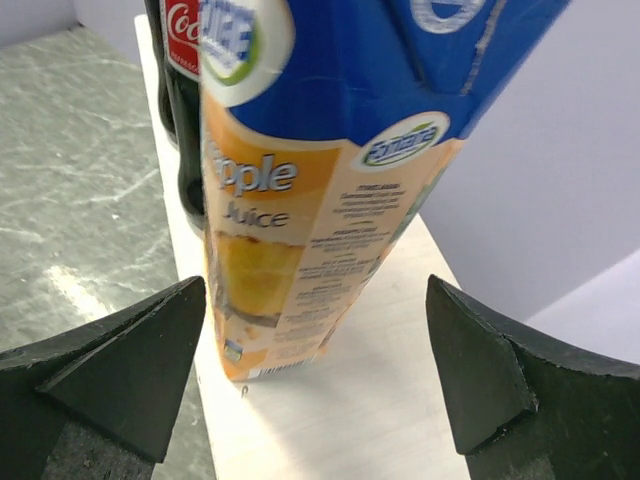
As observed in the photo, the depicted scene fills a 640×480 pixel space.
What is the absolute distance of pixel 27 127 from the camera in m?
0.725

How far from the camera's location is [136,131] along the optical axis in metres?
0.778

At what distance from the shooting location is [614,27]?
37.4 cm

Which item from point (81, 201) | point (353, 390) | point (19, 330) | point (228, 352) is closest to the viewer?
point (228, 352)

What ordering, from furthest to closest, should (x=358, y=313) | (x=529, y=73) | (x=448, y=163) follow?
1. (x=529, y=73)
2. (x=358, y=313)
3. (x=448, y=163)

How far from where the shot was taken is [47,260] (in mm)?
593

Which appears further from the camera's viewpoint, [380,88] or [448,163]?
[448,163]

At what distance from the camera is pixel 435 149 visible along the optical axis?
4.04 inches

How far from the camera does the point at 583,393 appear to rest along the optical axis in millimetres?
55

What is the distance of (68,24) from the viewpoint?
946 millimetres

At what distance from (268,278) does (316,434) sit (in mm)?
129

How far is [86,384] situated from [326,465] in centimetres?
17.4

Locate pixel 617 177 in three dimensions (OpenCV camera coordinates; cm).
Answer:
(32.9, -6.9, 44.1)

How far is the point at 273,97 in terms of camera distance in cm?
8.4

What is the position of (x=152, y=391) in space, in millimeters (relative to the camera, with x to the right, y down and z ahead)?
(-48, 42, 107)

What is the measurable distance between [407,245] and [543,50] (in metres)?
0.290

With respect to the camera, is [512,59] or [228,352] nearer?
[512,59]

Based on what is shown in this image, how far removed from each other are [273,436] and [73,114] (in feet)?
2.644

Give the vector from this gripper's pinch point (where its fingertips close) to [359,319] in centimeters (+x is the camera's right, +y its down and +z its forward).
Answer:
(2.7, 3.7, 12.1)

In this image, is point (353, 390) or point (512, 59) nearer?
point (512, 59)

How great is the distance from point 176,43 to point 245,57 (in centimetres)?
11.6

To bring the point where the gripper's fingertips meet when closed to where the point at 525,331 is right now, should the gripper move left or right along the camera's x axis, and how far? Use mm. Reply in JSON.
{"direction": "right", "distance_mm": 52}

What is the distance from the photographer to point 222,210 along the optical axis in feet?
0.405

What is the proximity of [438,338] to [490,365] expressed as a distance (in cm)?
4.4

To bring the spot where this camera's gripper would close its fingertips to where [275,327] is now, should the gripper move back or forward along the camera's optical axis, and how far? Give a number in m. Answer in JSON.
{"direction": "forward", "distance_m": 0.022}

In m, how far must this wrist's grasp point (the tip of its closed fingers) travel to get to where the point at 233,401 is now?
0.116

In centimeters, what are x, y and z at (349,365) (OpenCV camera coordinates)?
(1.4, 8.1, 25.0)
